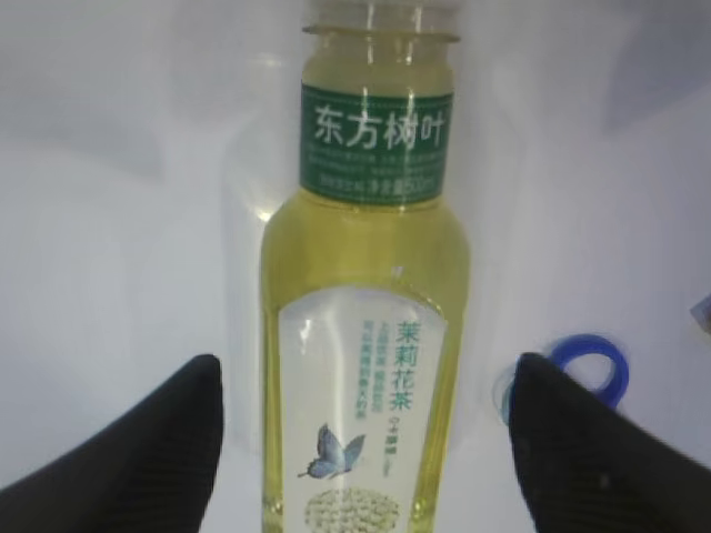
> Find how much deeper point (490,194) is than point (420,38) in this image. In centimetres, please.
7 cm
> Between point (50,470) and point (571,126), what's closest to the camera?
point (50,470)
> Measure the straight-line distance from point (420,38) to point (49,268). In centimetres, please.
16 cm
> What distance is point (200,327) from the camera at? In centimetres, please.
21 cm
